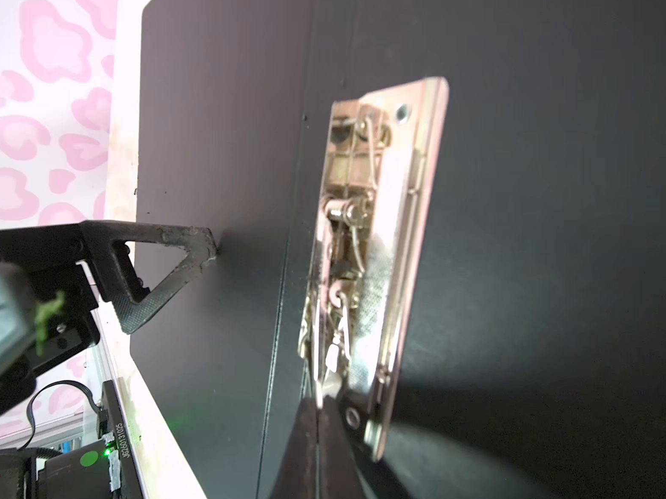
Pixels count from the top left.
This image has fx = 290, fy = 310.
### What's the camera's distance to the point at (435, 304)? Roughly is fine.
It's about 70 mm away.

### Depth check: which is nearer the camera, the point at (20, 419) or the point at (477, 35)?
Looks like the point at (477, 35).

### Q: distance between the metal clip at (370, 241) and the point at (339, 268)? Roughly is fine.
Just about 13 mm.

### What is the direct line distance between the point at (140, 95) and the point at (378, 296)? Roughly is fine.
Roughly 291 mm in a straight line.

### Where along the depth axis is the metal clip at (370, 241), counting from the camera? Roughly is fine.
Roughly 81 mm.

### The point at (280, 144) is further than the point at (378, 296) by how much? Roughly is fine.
Approximately 31 mm.

